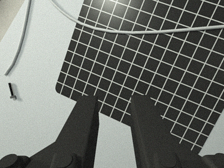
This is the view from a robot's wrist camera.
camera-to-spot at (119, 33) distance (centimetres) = 28.3
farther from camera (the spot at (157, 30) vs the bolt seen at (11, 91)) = bolt seen at (11, 91)
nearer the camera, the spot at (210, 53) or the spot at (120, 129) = spot at (210, 53)
